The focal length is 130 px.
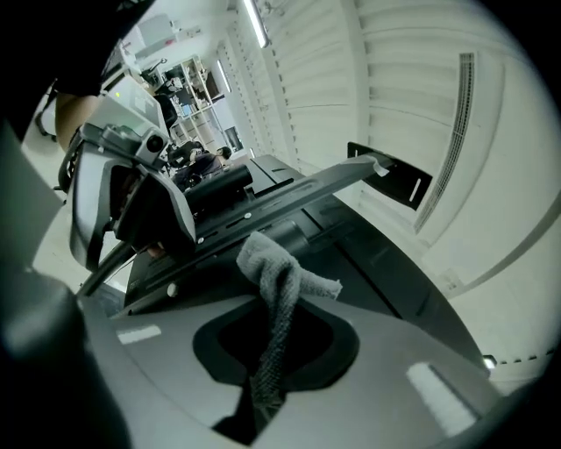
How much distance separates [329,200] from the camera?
0.356 meters

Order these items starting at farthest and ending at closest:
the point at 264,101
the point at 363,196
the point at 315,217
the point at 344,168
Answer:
the point at 264,101, the point at 363,196, the point at 315,217, the point at 344,168

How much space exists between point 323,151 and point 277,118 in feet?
5.224

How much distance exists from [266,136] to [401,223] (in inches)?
160.94

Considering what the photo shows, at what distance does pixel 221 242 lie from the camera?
190 mm

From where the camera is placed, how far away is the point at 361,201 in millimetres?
1797

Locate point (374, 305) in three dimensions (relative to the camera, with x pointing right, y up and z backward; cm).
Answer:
(14.5, -12.6, -16.1)

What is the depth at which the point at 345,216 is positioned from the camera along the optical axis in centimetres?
30.9

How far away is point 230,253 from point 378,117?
1698 mm

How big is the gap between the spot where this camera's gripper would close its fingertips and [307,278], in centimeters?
3.0

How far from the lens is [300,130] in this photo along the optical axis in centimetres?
221.9

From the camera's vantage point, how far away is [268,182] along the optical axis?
1.505 feet

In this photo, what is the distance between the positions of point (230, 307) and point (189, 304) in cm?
17.6

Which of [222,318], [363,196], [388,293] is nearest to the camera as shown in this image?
[222,318]

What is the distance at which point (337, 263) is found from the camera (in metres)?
0.223

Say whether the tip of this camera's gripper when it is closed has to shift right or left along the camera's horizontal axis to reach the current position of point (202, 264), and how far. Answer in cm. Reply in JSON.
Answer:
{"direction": "left", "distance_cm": 11.0}

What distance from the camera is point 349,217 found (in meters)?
0.304

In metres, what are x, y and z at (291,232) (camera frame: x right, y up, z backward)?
(0.009, -0.008, -0.121)

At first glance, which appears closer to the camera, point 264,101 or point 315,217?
point 315,217

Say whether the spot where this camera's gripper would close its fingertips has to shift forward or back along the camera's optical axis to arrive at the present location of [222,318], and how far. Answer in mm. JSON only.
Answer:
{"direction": "back", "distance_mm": 50}

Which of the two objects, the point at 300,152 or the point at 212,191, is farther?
the point at 300,152

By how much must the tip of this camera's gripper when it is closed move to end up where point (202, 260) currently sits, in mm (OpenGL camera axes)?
(-108, -1, -68)

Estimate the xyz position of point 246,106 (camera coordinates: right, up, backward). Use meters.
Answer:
(-1.204, 4.116, -3.662)

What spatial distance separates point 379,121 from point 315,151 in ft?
4.373

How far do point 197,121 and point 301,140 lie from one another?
157.25 inches

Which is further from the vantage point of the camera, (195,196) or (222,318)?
(195,196)

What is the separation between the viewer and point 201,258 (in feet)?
0.584
